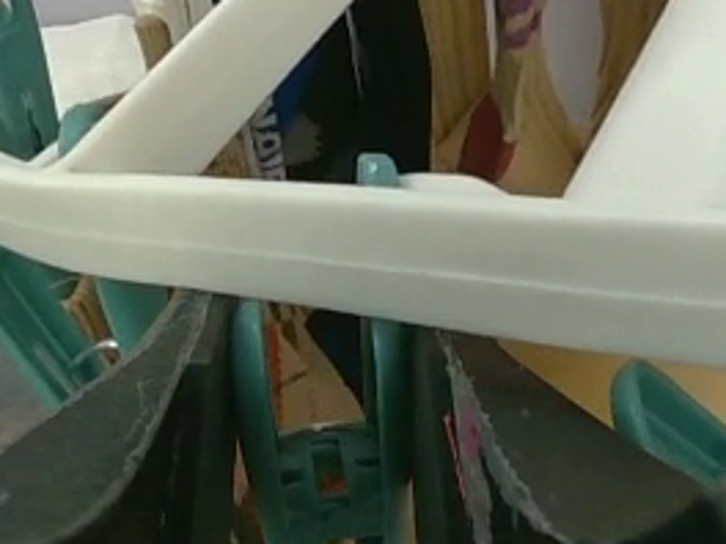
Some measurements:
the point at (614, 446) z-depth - 3.5 inches
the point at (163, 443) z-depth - 3.6 inches
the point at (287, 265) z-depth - 5.2 inches
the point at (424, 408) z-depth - 4.7 inches
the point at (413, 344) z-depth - 5.0 inches
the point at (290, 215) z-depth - 5.0 inches
